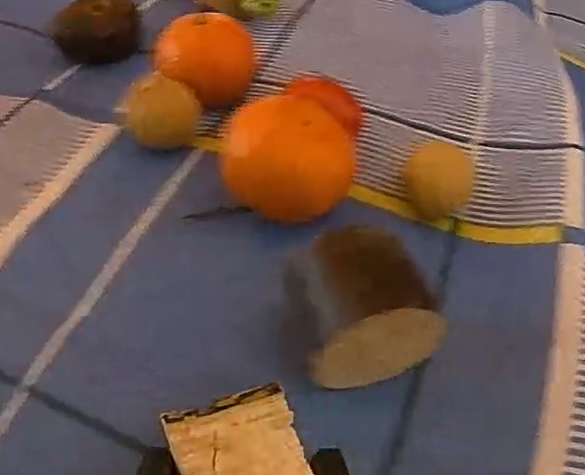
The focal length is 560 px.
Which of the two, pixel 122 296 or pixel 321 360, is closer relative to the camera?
pixel 321 360

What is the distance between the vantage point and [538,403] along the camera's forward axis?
0.443 feet

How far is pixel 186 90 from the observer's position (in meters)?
0.192

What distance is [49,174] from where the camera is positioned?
184 millimetres

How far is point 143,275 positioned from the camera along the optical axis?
0.520 feet

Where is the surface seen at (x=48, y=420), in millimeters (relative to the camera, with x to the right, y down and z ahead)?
(-60, 45, 125)

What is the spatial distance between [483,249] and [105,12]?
0.602ft

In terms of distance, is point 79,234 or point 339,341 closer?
point 339,341

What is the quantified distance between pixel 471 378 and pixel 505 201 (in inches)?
2.86

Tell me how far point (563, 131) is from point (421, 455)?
14.2cm

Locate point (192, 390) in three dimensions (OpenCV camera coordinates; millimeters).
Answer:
(-25, 38, 135)

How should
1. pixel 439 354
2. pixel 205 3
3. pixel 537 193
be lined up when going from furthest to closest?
pixel 205 3, pixel 537 193, pixel 439 354

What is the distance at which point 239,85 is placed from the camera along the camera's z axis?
206 millimetres

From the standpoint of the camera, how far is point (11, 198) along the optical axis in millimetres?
174

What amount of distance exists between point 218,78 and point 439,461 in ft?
0.486

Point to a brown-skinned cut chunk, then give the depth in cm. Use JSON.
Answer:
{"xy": [240, 454], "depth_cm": 10.1}

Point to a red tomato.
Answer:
(335, 98)

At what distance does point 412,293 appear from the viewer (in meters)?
0.127

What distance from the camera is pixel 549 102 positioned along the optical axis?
0.214 metres
